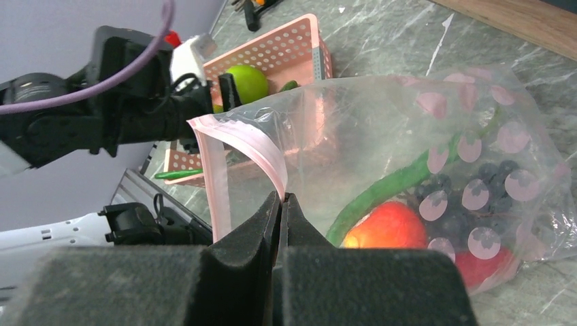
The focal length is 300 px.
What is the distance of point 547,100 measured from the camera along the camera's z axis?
314mm

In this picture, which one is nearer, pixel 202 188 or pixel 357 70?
pixel 357 70

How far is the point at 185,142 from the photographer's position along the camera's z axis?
0.407 m

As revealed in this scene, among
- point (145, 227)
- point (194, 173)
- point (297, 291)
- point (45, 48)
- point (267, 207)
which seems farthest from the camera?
point (45, 48)

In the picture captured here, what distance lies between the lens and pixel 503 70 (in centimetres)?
34.2

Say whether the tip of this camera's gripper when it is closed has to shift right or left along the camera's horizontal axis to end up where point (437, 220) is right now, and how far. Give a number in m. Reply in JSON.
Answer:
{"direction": "right", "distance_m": 0.140}

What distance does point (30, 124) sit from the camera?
0.250 metres

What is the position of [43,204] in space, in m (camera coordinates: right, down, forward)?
(-0.515, 0.087, 0.600)

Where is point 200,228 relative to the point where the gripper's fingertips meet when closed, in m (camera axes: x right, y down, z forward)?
(-0.159, 0.100, 0.371)

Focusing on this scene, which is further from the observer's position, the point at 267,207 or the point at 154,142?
the point at 154,142

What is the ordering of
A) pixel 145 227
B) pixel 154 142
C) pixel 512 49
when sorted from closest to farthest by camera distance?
pixel 512 49 → pixel 145 227 → pixel 154 142

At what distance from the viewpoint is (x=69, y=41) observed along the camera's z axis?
54.7 centimetres

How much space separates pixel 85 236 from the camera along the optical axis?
1.250ft

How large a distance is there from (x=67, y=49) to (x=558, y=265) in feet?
2.594

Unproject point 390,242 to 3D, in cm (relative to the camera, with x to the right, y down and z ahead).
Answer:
(8.5, 7.1, 25.8)

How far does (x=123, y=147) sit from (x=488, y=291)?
2.395 feet

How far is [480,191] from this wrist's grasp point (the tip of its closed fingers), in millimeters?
227

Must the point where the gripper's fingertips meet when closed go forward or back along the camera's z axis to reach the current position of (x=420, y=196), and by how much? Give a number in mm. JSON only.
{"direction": "forward", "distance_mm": 122}

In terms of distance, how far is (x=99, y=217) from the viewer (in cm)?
40.4

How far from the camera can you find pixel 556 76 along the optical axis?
31.6 centimetres

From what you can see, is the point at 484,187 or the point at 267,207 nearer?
the point at 267,207

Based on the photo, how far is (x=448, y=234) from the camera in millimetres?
275

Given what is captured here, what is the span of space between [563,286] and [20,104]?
1.640 ft

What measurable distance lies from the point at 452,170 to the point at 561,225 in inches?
4.46

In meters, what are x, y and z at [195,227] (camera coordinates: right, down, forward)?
(-0.175, 0.118, 0.524)

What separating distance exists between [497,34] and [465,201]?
0.228m

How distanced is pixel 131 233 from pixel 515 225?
454 millimetres
